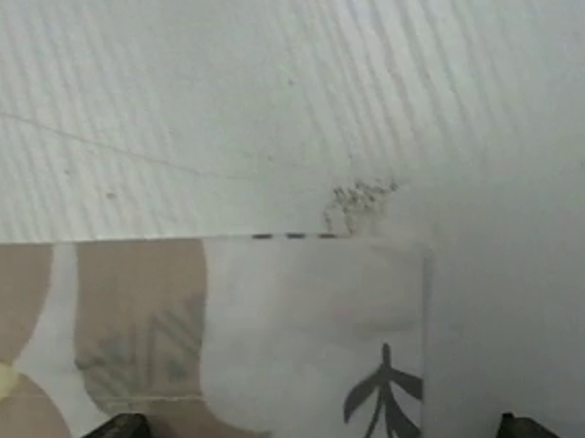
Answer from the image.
I want to know how far the surface at (377, 406) is from the surface at (64, 410).
A) 0.101 metres
B) 0.061 metres
-> B)
What's the depth of the surface at (377, 406) in this frame?
A) 0.085 metres
B) 0.437 metres
C) 0.146 metres
D) 0.253 metres
-> C)
How much distance separates the camera from the surface at (384, 194)?
A) 0.251 metres
B) 0.146 metres
C) 0.430 metres
D) 0.085 metres
-> B)
Camera-to-surface at (64, 410) range?
A) 0.077 metres
B) 0.156 metres
-> B)
Quick check: how far is the surface at (377, 221) from the surface at (62, 321)?
A) 0.063 metres
B) 0.136 metres
-> A)
What's the camera depth reading for the surface at (89, 303)?
A) 0.285 metres
B) 0.085 metres
C) 0.155 metres
-> C)
Camera-to-surface at (503, 89) range?
A) 0.031 metres
B) 0.067 metres
C) 0.143 metres
-> C)
For the log: distance between the surface at (384, 194) and the surface at (503, 89)?
A) 0.013 metres
B) 0.027 metres
C) 0.006 metres
-> B)
